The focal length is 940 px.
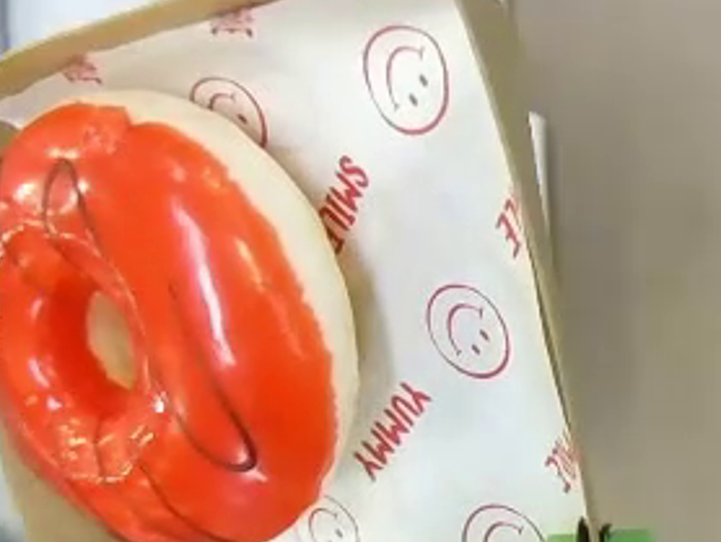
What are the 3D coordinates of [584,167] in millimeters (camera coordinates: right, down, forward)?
(100, -47, 411)

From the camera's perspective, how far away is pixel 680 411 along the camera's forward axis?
0.423m

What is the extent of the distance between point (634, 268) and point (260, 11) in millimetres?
297

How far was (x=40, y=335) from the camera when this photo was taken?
17.4 cm

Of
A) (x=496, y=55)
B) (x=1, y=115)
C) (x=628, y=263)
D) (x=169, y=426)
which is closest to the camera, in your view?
(x=496, y=55)

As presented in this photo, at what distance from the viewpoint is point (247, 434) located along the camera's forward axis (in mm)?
149

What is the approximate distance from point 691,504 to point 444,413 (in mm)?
315

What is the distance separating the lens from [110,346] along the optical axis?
17.9cm

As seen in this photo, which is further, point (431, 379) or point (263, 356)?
point (431, 379)

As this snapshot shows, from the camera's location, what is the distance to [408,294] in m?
0.163

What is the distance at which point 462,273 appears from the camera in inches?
6.15

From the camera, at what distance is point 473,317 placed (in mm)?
158

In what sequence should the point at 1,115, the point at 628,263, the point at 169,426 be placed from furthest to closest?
1. the point at 628,263
2. the point at 1,115
3. the point at 169,426

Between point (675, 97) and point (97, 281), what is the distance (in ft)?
0.987

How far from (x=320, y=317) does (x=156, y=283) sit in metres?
0.027

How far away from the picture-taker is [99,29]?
0.163 meters

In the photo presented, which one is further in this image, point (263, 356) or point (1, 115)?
point (1, 115)

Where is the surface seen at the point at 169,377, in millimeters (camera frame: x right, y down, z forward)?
(-31, 17, 151)

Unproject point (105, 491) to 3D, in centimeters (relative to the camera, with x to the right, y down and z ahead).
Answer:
(-4.9, 4.0, 16.9)

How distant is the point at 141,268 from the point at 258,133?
0.109ft

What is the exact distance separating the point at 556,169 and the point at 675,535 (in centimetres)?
19.4

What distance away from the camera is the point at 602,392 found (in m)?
0.436

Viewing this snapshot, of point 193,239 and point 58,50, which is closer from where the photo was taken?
point 193,239
